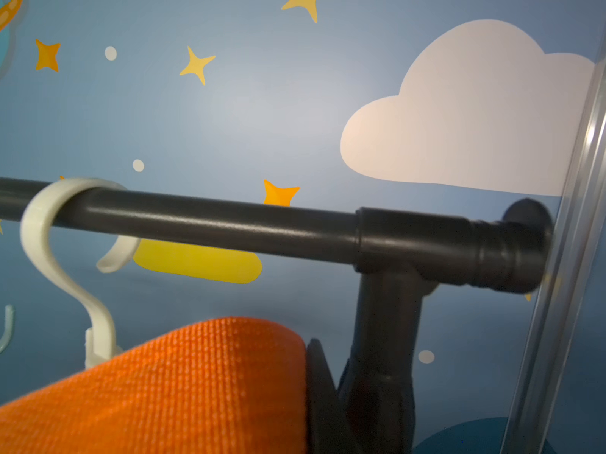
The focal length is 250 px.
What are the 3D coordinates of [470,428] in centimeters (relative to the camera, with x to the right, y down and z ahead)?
(29.9, 33.7, 47.5)

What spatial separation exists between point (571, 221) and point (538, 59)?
217 mm

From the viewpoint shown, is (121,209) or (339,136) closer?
(121,209)

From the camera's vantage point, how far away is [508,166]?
38.6 cm

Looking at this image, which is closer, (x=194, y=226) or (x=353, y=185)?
(x=194, y=226)

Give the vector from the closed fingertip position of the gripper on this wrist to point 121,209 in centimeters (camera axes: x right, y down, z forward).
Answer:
(-9.4, -5.6, 2.8)

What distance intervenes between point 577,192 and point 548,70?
162 millimetres

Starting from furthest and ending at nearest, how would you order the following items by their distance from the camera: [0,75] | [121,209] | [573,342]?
[0,75]
[573,342]
[121,209]

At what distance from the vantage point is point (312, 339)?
98 mm

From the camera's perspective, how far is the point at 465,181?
1.308 ft

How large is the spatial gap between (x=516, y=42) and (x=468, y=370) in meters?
0.481

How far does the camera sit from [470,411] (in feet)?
1.535

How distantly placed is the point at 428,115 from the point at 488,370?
412 mm

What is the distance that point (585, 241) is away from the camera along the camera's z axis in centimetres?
36.5

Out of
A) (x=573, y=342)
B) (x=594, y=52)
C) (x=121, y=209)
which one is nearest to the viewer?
(x=121, y=209)

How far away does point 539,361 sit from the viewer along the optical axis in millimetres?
415

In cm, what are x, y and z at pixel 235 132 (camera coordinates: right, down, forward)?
(-11.5, -14.9, 42.0)

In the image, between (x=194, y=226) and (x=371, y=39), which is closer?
(x=194, y=226)

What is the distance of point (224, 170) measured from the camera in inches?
17.09

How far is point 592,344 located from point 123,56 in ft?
2.669

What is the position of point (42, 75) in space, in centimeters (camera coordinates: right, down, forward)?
(-46.4, -25.1, 43.1)

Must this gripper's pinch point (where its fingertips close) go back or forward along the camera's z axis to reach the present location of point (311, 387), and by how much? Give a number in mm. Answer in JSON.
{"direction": "back", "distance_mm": 22}

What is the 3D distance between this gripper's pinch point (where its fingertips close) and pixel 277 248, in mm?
51

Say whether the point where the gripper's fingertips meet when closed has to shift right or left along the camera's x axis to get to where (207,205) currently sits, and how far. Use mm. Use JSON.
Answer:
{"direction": "left", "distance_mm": 51}

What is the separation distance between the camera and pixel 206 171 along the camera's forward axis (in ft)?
1.434

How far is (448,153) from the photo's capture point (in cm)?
39.4

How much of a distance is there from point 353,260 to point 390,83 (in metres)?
0.355
